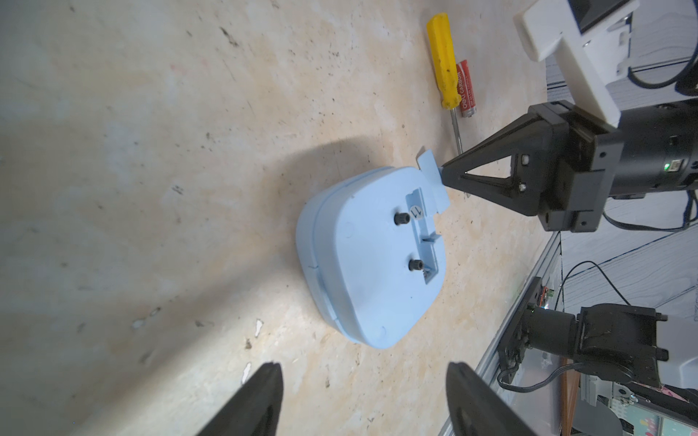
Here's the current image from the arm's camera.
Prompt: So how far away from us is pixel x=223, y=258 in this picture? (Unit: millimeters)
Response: Approx. 110 millimeters.

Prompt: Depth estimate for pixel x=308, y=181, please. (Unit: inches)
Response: Approx. 5.4 inches.

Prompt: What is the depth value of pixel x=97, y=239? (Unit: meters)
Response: Approx. 0.084 meters.

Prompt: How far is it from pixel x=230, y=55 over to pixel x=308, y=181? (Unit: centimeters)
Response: Approx. 6.3 centimeters.

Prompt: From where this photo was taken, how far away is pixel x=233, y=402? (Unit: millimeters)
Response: Approx. 70 millimeters.

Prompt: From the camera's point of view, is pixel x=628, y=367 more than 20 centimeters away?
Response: Yes.

